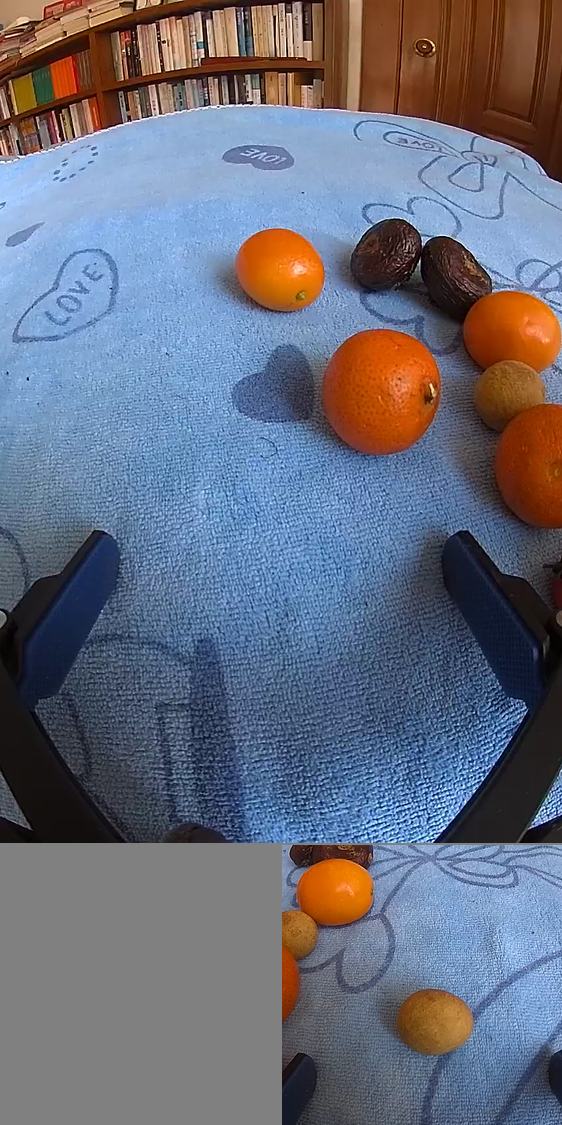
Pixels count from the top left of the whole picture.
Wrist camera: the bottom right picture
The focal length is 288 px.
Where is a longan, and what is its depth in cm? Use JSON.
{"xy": [434, 1022], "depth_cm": 10.0}
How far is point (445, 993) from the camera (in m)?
0.107
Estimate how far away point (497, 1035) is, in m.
0.116
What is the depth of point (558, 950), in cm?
14.1
